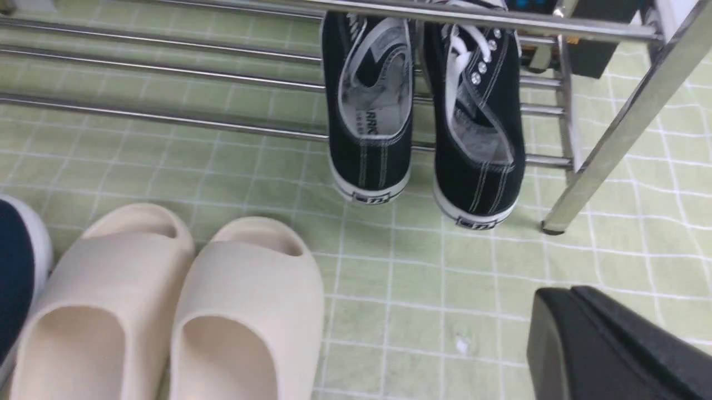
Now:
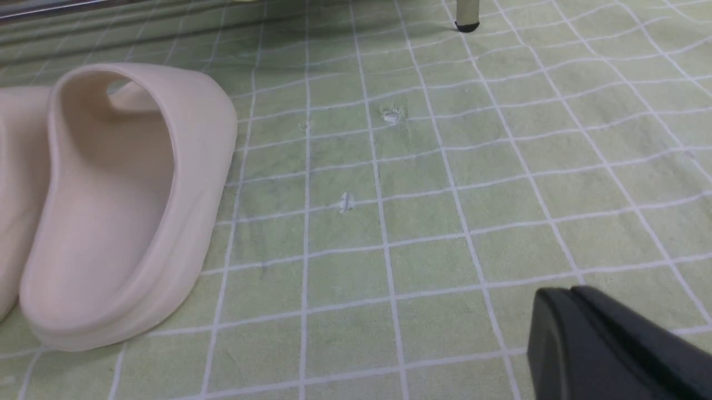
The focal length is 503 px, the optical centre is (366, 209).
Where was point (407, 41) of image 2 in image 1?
[492, 227]
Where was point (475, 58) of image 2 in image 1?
[551, 281]
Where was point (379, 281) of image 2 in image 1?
out of view
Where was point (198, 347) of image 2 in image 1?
out of view
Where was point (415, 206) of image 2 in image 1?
out of view
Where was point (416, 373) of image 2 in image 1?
out of view
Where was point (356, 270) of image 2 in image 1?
out of view
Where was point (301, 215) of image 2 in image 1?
out of view
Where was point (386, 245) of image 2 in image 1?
out of view
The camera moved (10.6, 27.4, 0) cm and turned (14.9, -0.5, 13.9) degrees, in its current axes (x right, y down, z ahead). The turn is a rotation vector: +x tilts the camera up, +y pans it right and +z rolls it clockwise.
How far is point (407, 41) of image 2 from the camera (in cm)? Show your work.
Match in image 1: (492, 227)
Lens distortion: small
Without the rotation = (492, 227) rotated by (-14.9, 0.5, -13.9) degrees = (518, 328)
Parallax in y = 328 − 41 = 287 px
Pixels from centre = 328 − 209 = 119 px
Depth = (focal length × move down − pixels from centre × move ahead) / parallax = (503 × 27.4 − 119 × 0) / 287 = (13782.2 − 0) / 287 = 13782.2 / 287 = 48.0 cm
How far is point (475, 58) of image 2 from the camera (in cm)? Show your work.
Match in image 1: (551, 281)
Lens distortion: small
Without the rotation = (551, 281) rotated by (-14.9, 0.5, -13.9) degrees = (597, 370)
Parallax in y = 370 − 58 = 312 px
Pixels from centre = 370 − 209 = 161 px
Depth = (focal length × move down − pixels from centre × move ahead) / parallax = (503 × 27.4 − 161 × 0) / 312 = (13782.2 − 0) / 312 = 13782.2 / 312 = 44.2 cm
